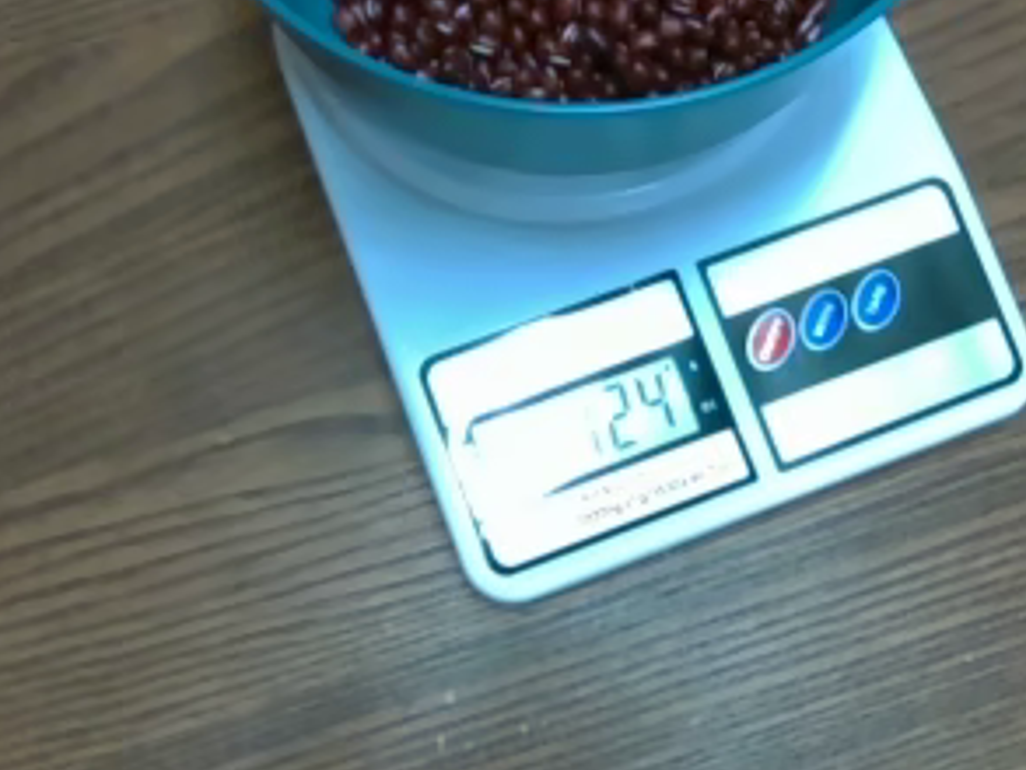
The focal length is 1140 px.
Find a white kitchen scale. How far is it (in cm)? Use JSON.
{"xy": [691, 337], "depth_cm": 28.0}
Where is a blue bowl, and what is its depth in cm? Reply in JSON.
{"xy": [513, 138], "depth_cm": 22.5}
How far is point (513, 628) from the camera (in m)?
0.28
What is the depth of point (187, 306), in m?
0.30
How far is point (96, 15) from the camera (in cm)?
32.0
